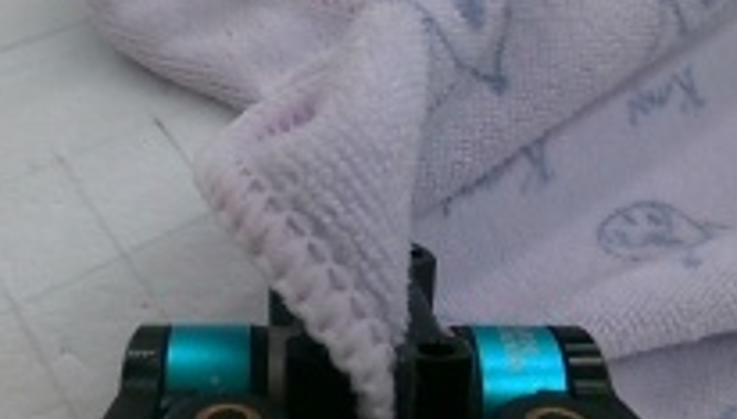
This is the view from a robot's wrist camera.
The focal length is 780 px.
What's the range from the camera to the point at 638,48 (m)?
0.140
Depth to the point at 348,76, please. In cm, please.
9.4
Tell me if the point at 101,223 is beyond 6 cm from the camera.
yes
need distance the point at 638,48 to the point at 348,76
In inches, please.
2.6
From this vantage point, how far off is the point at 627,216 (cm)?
13.7
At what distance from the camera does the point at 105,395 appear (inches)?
4.2
